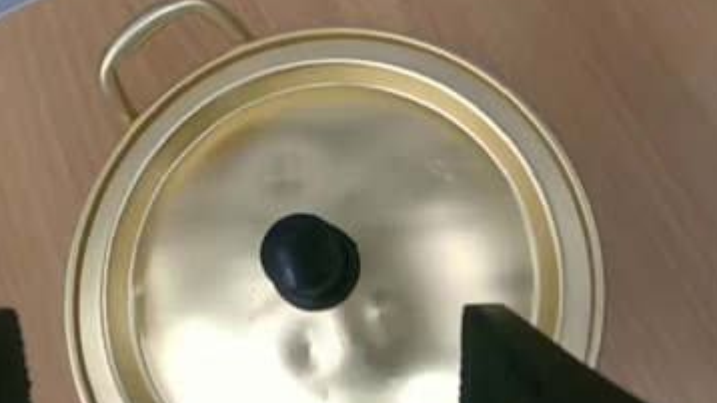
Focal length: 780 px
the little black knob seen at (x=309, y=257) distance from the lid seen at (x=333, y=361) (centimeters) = 3.5
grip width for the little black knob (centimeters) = 3.0
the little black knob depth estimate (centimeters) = 22.3
